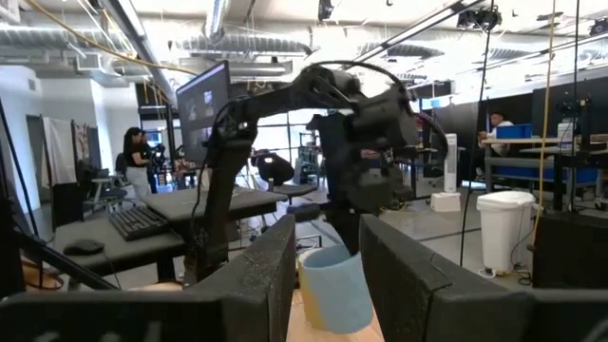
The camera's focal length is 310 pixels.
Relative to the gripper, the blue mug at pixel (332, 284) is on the right.
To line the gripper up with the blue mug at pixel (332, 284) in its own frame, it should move 3 cm to the right and 23 cm down.
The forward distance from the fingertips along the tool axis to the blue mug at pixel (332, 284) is 24 cm.
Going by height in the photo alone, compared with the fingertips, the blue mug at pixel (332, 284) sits lower.
